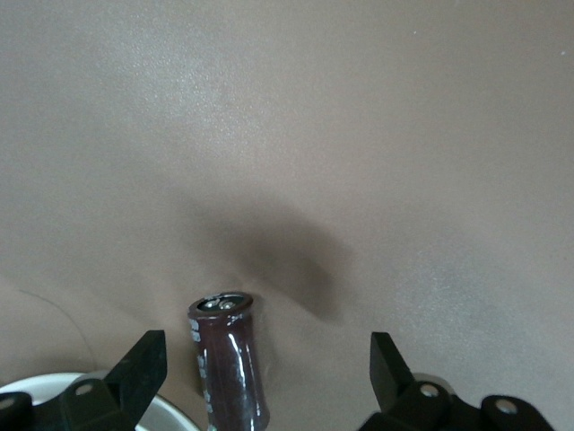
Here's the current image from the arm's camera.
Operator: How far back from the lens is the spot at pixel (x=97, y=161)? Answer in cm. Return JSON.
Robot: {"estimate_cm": 16.4}
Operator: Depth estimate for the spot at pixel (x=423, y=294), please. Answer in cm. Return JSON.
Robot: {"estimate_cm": 17.4}
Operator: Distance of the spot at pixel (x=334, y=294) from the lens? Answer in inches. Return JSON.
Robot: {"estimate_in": 6.8}
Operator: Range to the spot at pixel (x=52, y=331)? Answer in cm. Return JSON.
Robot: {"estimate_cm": 17.4}
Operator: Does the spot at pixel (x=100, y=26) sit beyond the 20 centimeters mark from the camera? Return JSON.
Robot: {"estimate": false}
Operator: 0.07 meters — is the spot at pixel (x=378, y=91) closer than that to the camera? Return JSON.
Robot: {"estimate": false}
